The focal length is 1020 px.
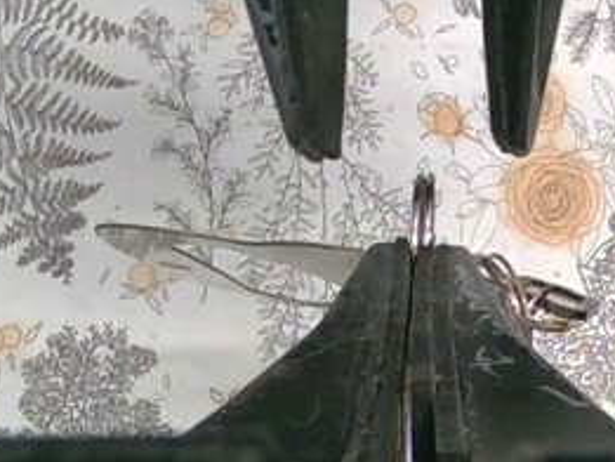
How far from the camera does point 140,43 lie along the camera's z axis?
1.381 ft

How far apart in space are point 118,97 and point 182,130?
0.03 meters

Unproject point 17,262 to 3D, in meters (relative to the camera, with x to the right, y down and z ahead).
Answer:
(-0.109, 0.011, 0.408)

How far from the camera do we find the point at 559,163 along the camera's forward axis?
0.41 m

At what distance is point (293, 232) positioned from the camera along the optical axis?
40.6 cm

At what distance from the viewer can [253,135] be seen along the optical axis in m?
0.41

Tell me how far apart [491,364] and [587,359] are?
31.5 centimetres

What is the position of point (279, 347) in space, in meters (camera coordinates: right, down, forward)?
(-0.009, 0.044, 0.399)

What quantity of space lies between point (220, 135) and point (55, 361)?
0.11m

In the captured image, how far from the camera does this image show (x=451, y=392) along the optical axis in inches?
3.50

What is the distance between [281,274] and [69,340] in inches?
3.26

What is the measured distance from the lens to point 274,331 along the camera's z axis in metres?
0.40

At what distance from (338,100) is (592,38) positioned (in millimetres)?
288

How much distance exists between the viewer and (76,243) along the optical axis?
1.339 ft

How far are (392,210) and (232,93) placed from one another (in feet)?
0.27

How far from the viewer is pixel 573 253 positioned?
1.313 feet

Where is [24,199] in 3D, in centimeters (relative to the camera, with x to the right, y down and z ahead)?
(-10.8, -1.3, 41.2)

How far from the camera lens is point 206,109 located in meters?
0.42
